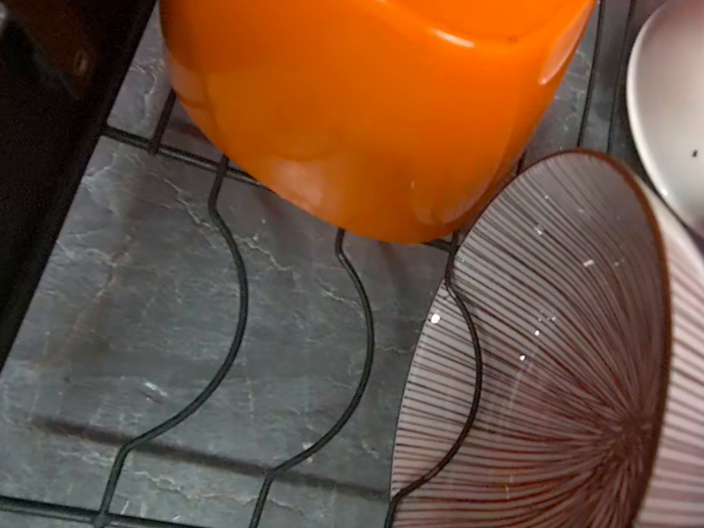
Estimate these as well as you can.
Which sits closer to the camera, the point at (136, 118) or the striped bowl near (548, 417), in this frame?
The striped bowl near (548, 417)

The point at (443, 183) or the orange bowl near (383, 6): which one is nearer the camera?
The orange bowl near (383, 6)

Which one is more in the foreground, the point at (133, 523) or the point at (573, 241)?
The point at (573, 241)

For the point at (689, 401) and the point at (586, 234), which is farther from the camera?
The point at (586, 234)

